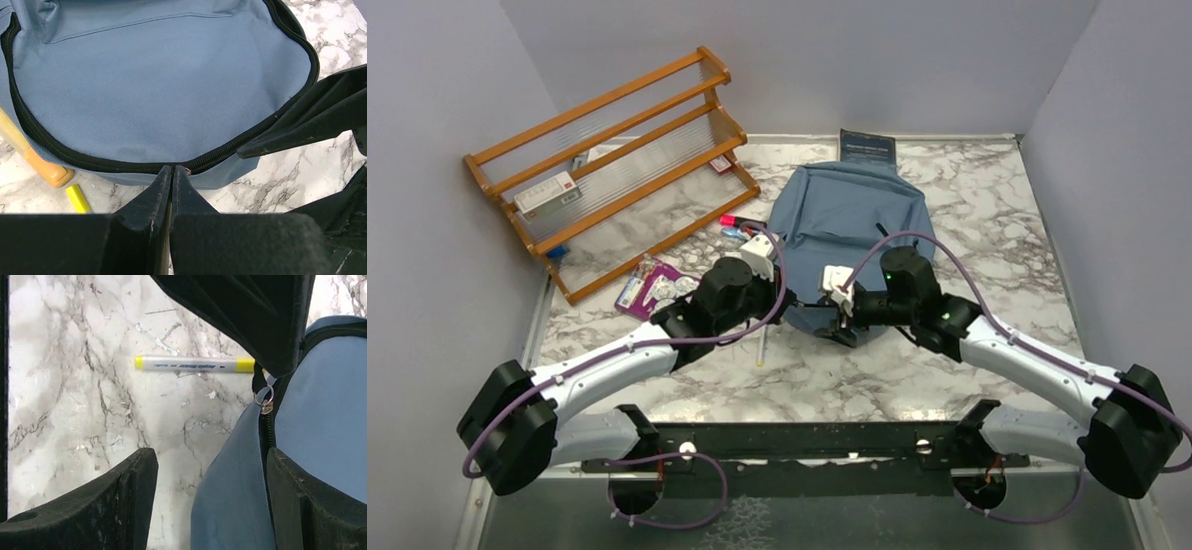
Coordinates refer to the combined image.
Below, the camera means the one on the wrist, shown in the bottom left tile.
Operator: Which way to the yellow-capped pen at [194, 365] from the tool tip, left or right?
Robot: Left
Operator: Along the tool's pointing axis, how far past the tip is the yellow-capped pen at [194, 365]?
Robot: 0.144 m
